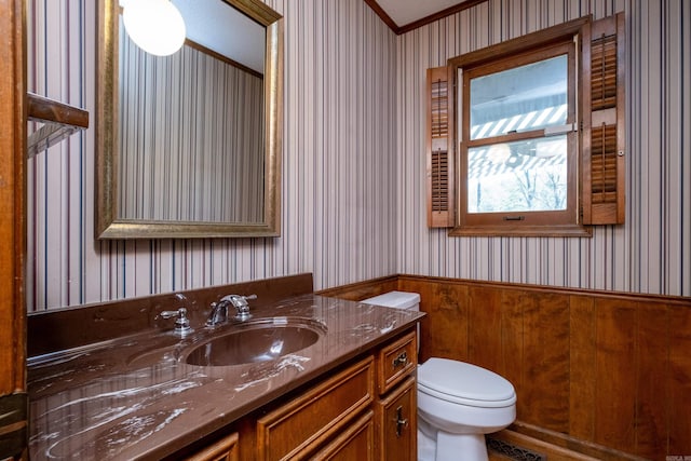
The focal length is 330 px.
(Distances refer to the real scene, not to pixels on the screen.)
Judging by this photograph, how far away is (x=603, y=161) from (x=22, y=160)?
2.04 m

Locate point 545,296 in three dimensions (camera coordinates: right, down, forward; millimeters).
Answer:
(1076, 354, 1756)

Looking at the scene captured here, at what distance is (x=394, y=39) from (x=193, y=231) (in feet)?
6.40

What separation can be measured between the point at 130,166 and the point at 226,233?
1.18ft

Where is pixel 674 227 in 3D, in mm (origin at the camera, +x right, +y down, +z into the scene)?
(1473, -15, 1464)

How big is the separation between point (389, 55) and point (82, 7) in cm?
175

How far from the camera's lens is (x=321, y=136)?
163cm

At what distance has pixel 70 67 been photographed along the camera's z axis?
0.85 meters

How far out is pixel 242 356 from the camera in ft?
3.48

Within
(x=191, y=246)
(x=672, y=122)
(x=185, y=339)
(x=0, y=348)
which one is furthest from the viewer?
(x=672, y=122)

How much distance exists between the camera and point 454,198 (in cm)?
202

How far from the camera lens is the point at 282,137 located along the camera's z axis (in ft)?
4.64

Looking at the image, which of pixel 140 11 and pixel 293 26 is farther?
pixel 293 26

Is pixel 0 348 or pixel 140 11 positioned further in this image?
pixel 140 11

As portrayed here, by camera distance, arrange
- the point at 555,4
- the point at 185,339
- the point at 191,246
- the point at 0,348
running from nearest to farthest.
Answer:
the point at 0,348
the point at 185,339
the point at 191,246
the point at 555,4

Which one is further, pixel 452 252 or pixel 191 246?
pixel 452 252

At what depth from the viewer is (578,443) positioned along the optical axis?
1.67 m

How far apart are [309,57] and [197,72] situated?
2.05 feet

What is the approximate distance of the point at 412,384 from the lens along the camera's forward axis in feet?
3.97

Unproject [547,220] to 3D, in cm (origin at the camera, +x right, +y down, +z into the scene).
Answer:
(110, -5, 177)

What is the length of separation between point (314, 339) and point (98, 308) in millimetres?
602

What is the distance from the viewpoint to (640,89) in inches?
60.2

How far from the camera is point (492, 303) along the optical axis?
1.90 m
